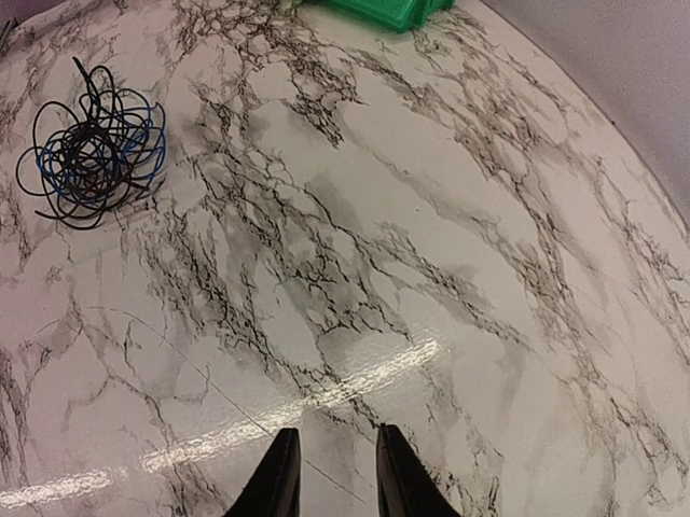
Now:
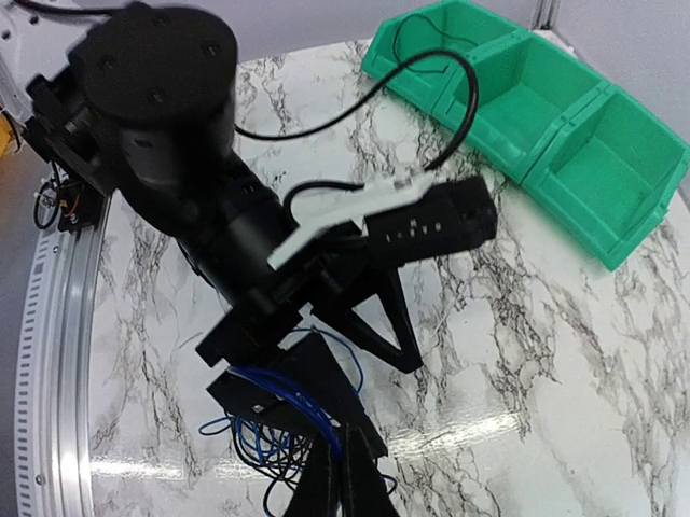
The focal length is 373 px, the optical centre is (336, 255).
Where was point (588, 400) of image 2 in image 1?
[403, 115]
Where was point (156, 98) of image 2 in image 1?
moved
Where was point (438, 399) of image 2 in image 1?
[241, 127]
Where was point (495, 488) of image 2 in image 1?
[316, 190]
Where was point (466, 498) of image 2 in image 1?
[284, 202]
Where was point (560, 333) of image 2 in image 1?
[359, 74]
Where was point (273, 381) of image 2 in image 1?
moved
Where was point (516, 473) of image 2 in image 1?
[337, 175]
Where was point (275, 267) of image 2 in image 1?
out of view
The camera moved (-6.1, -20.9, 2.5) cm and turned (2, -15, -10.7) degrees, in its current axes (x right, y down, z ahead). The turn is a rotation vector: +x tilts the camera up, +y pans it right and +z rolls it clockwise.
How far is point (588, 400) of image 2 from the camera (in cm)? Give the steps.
Same point in image 1: (403, 115)
Lens distortion: too large to triangulate
Depth ≈ 24.6 cm
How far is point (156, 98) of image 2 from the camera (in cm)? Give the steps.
Same point in image 1: it moved, so can't triangulate
Depth ≈ 10.4 cm
